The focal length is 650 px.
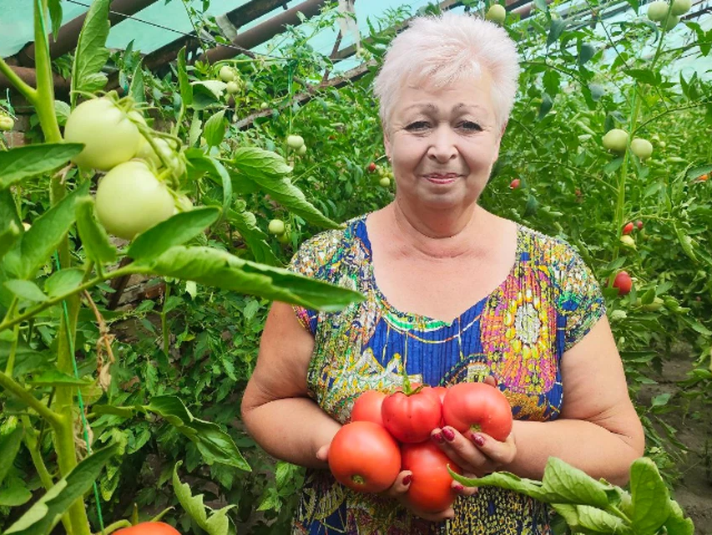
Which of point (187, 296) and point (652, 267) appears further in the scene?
point (652, 267)

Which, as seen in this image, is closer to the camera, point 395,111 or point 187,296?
point 395,111

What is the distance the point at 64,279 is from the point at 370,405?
0.66 metres

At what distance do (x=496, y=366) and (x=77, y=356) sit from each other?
4.71 feet

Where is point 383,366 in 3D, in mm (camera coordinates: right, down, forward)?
(48, 174, 1152)

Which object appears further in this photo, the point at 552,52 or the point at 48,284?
the point at 552,52

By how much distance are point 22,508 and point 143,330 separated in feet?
2.01

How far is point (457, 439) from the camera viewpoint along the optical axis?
0.87 meters

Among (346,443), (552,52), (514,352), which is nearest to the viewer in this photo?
(346,443)

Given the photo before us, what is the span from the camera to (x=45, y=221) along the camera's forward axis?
14.9 inches

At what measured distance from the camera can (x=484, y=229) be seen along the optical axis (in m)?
1.27

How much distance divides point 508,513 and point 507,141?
131 centimetres

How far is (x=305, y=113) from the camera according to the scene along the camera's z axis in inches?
91.6

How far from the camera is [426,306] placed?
119 cm

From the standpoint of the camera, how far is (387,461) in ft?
2.91

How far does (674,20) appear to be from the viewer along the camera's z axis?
1.50 metres

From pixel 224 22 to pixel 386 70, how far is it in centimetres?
240

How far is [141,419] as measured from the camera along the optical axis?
1705 millimetres

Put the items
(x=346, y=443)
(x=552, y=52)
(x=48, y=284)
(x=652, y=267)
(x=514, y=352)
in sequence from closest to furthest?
(x=48, y=284)
(x=346, y=443)
(x=514, y=352)
(x=552, y=52)
(x=652, y=267)

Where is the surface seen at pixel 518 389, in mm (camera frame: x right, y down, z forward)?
(279, 208, 1127)

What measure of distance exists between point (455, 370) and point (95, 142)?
0.86 metres

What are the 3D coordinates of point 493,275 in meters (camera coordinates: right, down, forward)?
(0.25, 0.01, 1.21)

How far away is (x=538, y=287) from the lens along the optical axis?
1.19 metres
